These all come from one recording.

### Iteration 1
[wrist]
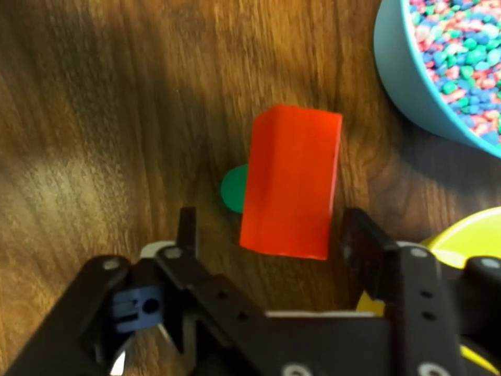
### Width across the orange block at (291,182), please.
39 mm


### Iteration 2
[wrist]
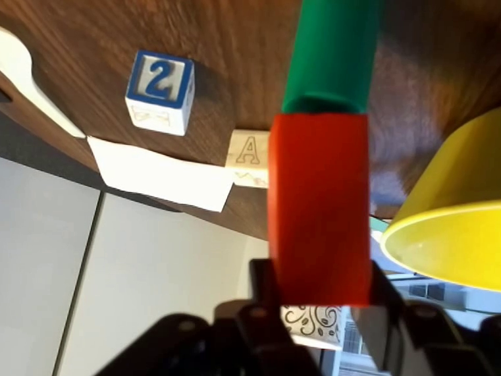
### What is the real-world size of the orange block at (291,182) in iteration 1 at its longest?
60 mm

